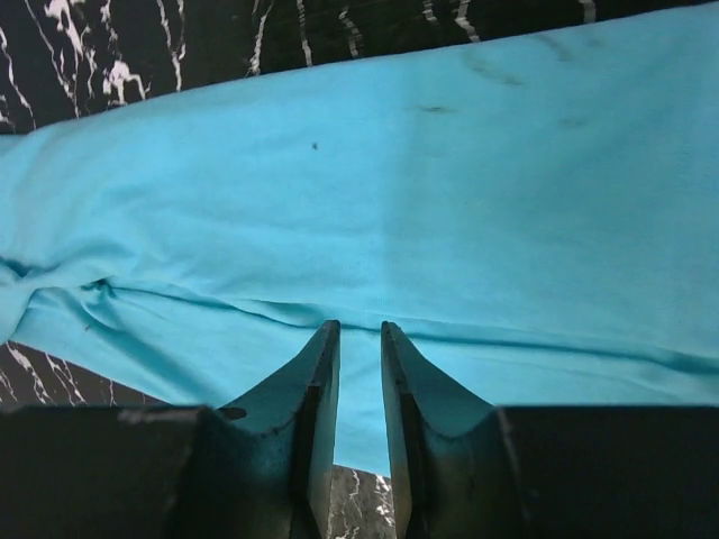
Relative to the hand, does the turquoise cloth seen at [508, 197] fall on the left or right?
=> The turquoise cloth seen at [508, 197]? right.
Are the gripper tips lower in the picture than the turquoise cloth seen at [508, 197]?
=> Yes.
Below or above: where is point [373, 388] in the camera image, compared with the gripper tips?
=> Point [373, 388] appears below the gripper tips in the camera image.
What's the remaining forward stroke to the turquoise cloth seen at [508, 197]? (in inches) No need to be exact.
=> Around 2 inches to go.
